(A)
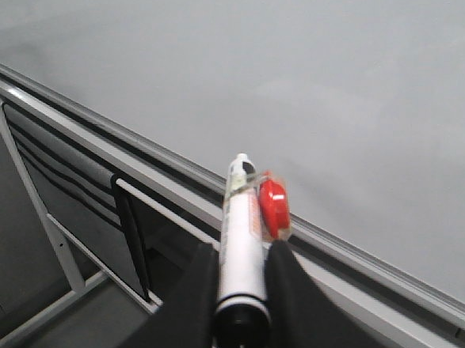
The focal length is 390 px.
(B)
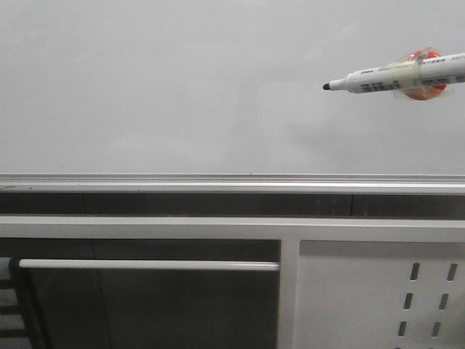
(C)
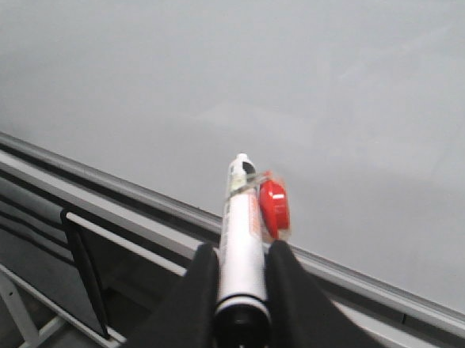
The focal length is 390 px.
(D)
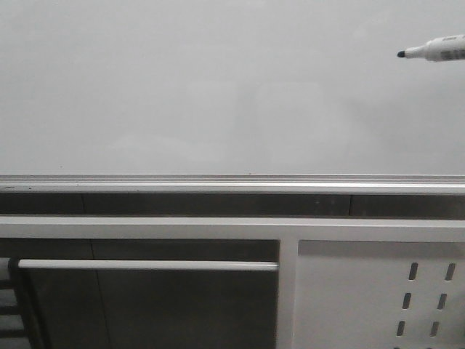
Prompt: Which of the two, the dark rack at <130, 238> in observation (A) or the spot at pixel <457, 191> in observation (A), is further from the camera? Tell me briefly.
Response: It's the dark rack at <130, 238> in observation (A).

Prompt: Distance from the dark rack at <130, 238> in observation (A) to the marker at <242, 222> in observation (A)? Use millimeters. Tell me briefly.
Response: Approximately 535 millimeters.

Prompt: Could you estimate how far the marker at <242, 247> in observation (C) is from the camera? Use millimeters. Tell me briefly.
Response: Approximately 117 millimeters.

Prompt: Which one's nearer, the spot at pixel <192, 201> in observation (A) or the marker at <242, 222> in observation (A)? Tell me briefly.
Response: The marker at <242, 222> in observation (A) is the nearer one.

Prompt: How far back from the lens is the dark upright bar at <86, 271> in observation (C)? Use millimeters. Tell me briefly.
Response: Somewhere near 637 millimeters.

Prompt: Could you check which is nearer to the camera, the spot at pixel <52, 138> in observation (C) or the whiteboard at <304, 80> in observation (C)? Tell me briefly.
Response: Should be the whiteboard at <304, 80> in observation (C).

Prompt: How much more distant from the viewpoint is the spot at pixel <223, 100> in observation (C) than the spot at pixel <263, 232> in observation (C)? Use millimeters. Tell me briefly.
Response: 137 millimeters.

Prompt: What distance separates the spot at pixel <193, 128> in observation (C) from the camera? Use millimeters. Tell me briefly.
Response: Estimated at 327 millimeters.

